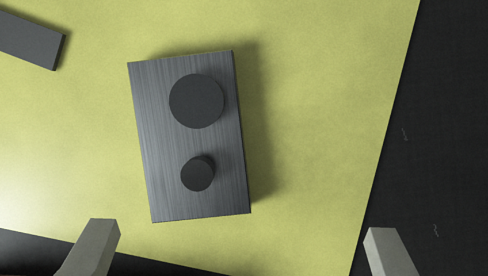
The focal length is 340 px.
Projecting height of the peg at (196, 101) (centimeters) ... 0.6cm
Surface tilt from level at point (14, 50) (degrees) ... 0 deg
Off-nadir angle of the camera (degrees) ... 8 deg
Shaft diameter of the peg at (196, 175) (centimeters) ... 1.4cm
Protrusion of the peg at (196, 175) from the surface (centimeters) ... 0.8cm
